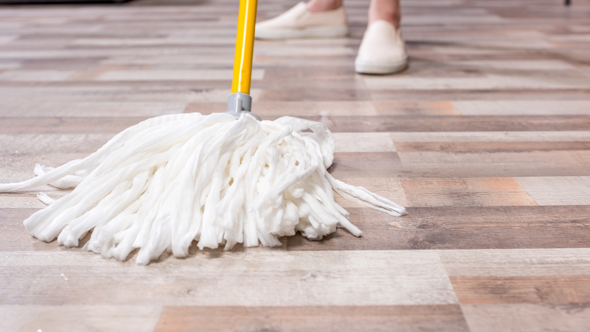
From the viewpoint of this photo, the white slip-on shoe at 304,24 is 223.1 centimeters away.
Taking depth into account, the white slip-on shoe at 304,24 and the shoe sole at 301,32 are 2.3 centimeters apart.
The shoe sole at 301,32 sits 223.2 centimeters from the camera.
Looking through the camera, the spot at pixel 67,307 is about 111.7 centimeters away.
